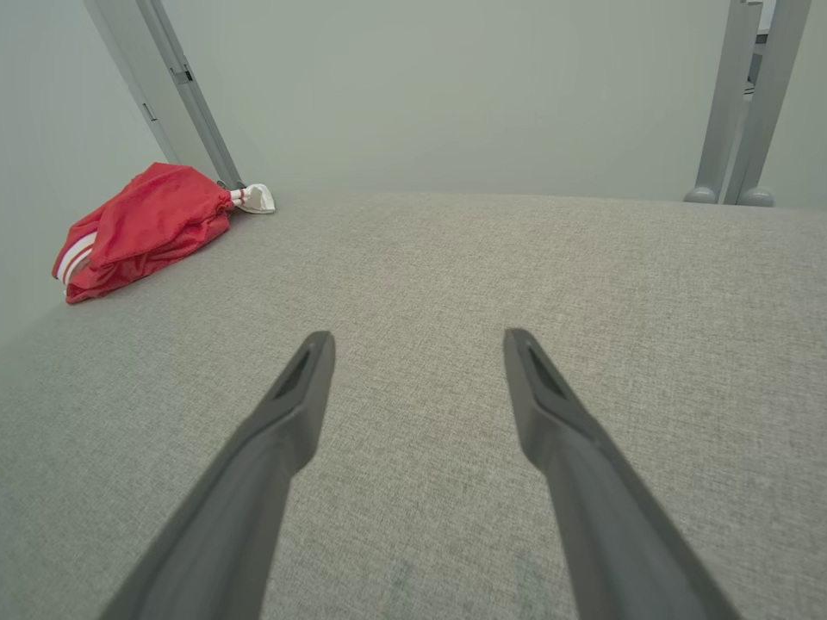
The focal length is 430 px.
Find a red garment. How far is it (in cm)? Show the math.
Location: (164, 216)
Endpoints: (58, 278), (214, 182)
Size in the image = √((214 - 58)² + (278 - 182)²) = 183 px
Physical size ≈ 19.2 cm
Depth = focal length × physical size / size in the image = 430 × 19.2 / 183 = 45.1 cm
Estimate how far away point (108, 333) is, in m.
0.370
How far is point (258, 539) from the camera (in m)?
0.064
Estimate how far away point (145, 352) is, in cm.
33.1
